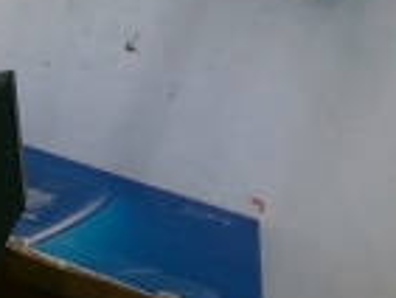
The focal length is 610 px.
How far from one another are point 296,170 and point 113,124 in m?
0.13

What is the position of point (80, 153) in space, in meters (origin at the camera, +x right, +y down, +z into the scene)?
(-0.081, 0.002, 0.418)

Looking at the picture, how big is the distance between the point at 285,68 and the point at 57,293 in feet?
0.72

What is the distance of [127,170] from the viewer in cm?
41.8

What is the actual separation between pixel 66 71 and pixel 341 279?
233 millimetres

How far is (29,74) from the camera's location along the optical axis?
1.351 feet

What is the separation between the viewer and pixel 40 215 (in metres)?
0.30

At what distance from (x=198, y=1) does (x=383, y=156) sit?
0.522 feet

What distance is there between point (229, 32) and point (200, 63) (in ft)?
0.09

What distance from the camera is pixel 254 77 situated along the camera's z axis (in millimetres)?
401

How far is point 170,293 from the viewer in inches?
10.23

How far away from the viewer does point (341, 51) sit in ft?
1.29

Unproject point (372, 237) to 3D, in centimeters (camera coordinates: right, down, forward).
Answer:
(11.6, 5.8, 41.3)

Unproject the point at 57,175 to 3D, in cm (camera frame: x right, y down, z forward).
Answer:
(-8.6, 1.6, 37.3)

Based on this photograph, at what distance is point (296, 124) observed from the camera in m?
0.40

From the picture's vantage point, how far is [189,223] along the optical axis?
36.3 cm

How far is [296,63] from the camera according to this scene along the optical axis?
0.40 metres

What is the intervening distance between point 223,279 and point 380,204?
0.16m

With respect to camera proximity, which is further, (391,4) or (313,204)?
(313,204)
